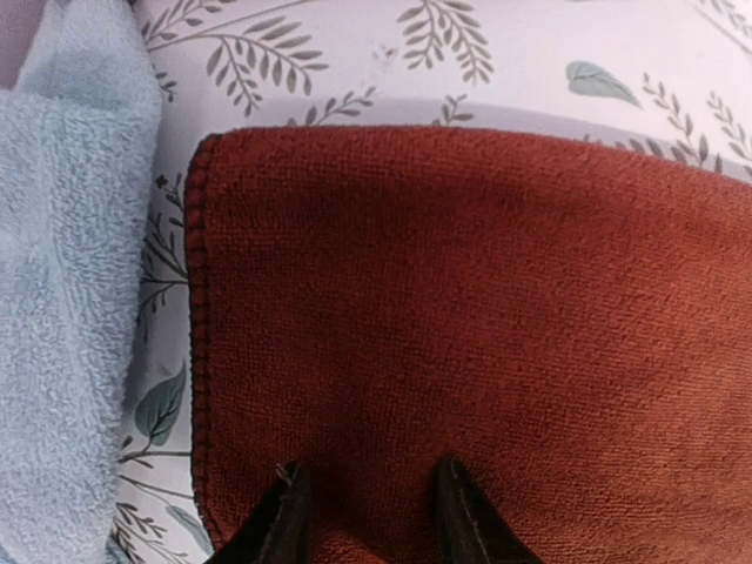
**Question:** Where, right or left, would the towel at (521,304) be in a top-bottom flipped copy of the picture? Format: JSON
**Answer:** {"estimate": "right"}

**Question:** Is a left pan the correct fix for the towel at (521,304) being off-centre? Format: JSON
**Answer:** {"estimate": "no"}

